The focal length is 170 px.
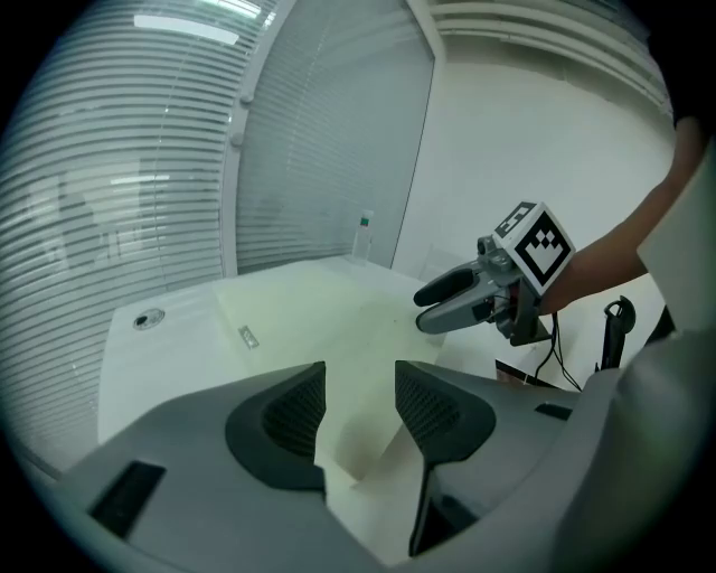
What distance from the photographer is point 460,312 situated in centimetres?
16.0

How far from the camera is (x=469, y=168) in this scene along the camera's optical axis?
2.583 feet

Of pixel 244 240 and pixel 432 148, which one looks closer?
pixel 244 240

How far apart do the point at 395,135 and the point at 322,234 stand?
610 mm

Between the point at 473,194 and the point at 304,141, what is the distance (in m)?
0.972

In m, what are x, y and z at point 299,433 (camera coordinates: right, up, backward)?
(-0.026, -0.067, -0.059)

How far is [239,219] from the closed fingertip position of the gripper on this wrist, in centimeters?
45.6

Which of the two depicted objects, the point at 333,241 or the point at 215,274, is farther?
the point at 333,241

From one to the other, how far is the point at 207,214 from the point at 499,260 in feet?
1.764

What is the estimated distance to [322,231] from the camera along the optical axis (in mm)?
606

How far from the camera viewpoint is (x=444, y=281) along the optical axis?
0.235 meters

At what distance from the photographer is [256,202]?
378 millimetres

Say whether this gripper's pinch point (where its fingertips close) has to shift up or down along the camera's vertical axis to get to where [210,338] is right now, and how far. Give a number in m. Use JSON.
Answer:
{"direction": "down", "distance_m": 0.029}

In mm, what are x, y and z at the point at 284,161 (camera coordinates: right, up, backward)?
(-197, 338, -376)

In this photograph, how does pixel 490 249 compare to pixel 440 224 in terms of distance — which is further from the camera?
pixel 440 224

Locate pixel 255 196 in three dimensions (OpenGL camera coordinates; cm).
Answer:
(-26.3, 23.2, -36.9)

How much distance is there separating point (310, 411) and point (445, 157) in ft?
4.242

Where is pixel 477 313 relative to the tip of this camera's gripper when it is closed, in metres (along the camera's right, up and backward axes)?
(0.120, 0.023, -0.046)

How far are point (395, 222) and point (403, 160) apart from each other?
1.214 feet

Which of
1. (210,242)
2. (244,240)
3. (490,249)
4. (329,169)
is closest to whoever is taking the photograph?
(490,249)

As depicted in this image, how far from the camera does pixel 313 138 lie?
0.394m

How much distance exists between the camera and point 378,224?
881 millimetres

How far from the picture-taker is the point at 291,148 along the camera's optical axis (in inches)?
14.44

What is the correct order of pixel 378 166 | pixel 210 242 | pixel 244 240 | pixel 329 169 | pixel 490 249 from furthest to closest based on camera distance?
1. pixel 378 166
2. pixel 329 169
3. pixel 244 240
4. pixel 210 242
5. pixel 490 249

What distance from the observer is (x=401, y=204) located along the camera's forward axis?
3.222 feet

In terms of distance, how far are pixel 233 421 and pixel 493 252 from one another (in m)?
0.257

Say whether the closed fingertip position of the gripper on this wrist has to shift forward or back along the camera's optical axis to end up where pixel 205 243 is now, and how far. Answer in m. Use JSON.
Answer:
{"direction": "forward", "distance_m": 0.203}
